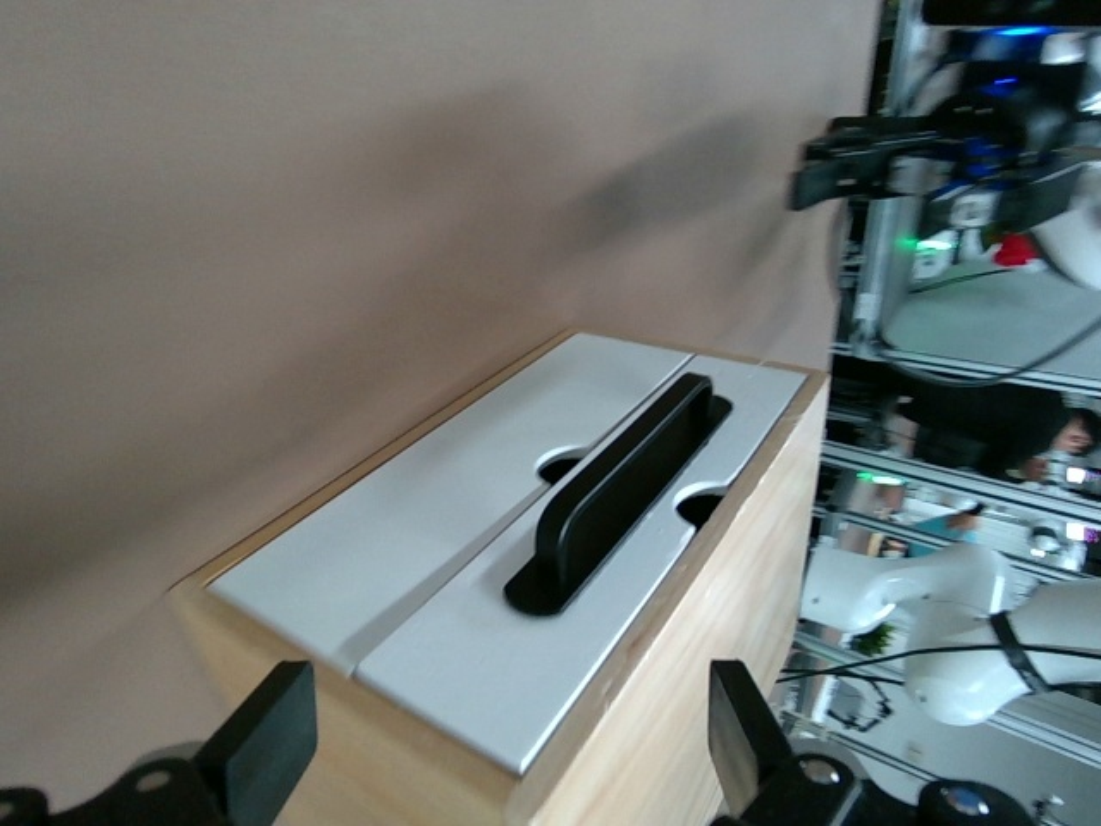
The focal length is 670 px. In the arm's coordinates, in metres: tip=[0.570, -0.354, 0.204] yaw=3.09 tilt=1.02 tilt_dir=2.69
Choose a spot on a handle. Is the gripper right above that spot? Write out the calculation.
Handle: at (616, 491)
Where the gripper would land: (91, 457)
Error right in the picture ≈ 0.155 m
Error up in the picture ≈ -0.042 m
Picture right, in the arm's axes = (cos(yaw), sin(yaw)) = (cos(3.09), sin(3.09)) = (-0.999, 0.052)
Picture up, in the arm's axes = (-sin(yaw), cos(yaw)) = (-0.052, -0.999)
Move = error right * picture right + error up * picture up = 0.155 * (-0.999, 0.052) + (-0.042) * (-0.052, -0.999) = (-0.153, 0.050) m
Target = tip + move = (0.570, -0.354) + (-0.153, 0.050) = (0.417, -0.304) m
Length of the move = sqrt((-0.153)^2 + 0.050^2) = 0.161 m
Lined up (within 0.02 m)? 0.161 >= 0.02, so no
